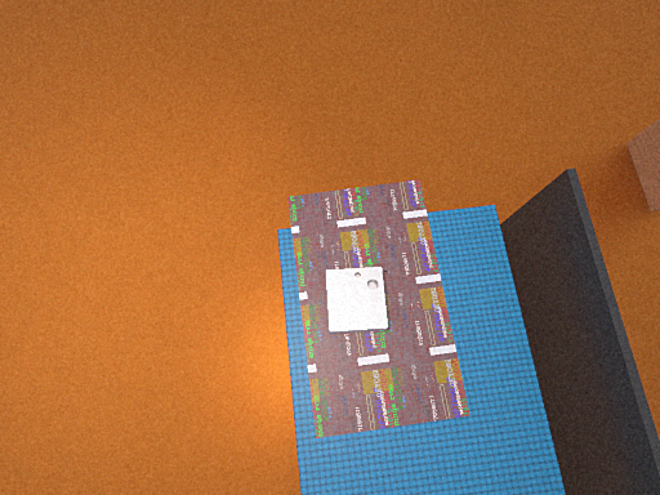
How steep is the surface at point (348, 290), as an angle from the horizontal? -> Approx. 0 deg.
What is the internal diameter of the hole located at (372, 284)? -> Approx. 2.7cm.
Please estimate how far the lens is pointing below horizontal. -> Approx. 74 deg.
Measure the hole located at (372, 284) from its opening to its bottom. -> Approx. 3.9cm.
